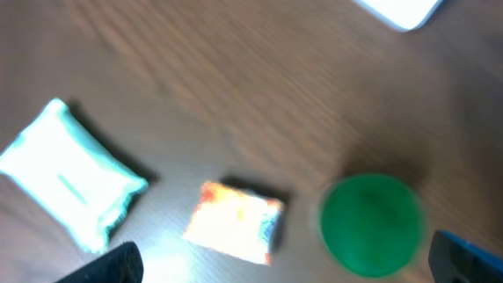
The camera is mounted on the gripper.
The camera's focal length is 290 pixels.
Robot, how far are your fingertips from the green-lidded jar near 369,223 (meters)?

0.104

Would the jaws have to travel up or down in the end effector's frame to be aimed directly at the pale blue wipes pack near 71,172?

down

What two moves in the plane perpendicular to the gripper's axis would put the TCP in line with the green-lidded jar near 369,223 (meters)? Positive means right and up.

(0.057, -0.042)

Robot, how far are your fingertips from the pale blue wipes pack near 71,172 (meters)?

0.248

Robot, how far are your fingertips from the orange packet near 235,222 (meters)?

0.150

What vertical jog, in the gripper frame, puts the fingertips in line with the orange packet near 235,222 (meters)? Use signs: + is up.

-0.078

